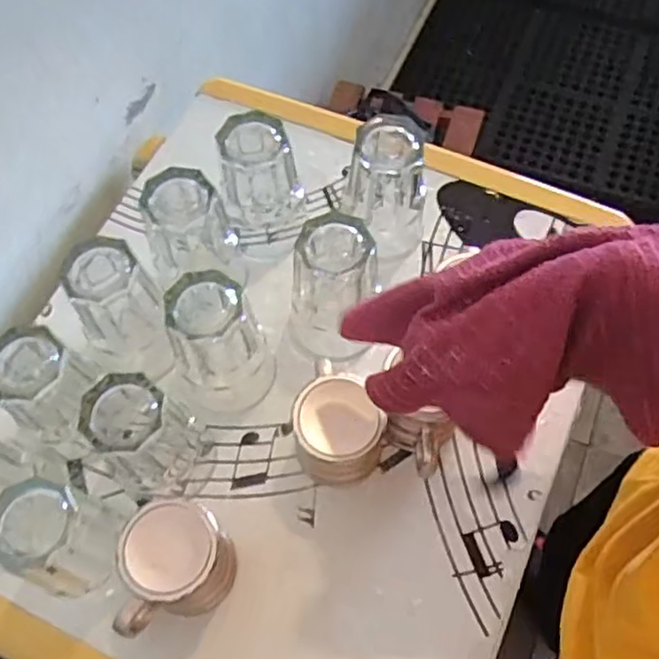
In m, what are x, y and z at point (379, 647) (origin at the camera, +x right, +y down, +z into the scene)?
(0.040, 0.256, 0.533)

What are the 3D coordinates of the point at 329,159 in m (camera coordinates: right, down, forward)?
(0.001, -0.190, 0.758)

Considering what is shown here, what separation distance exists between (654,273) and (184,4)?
1.56 m

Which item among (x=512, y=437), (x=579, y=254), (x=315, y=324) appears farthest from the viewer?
(x=315, y=324)

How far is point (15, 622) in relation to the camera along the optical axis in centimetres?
53.8

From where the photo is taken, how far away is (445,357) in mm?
357

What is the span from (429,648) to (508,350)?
0.30 metres

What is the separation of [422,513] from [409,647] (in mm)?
107

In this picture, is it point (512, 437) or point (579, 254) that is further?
point (512, 437)

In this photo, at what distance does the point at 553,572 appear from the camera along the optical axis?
1.21m

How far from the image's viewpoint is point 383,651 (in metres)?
0.53

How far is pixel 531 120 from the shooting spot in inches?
73.77

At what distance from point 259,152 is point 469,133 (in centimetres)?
89.0

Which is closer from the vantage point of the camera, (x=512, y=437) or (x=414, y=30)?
(x=512, y=437)

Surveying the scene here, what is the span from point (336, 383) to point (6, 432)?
27.8cm

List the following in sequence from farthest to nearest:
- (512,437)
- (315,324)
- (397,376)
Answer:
(315,324)
(512,437)
(397,376)

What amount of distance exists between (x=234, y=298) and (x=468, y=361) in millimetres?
240

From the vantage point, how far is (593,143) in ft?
6.09

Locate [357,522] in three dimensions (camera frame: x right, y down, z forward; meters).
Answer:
(0.024, 0.167, 0.576)

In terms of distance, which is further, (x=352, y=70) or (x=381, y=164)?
(x=352, y=70)

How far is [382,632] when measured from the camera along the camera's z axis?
1.766ft

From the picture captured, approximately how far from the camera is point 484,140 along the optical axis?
72.00 inches

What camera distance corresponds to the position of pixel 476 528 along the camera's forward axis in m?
0.57
